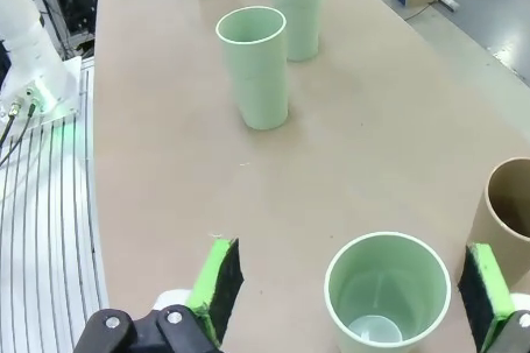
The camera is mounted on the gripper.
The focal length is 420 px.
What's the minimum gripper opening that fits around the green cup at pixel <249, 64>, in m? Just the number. 0.07
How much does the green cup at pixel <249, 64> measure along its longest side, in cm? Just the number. 17
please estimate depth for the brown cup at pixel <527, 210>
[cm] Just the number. 37
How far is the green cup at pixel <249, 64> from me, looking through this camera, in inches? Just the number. 20
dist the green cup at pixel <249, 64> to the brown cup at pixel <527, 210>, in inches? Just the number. 14
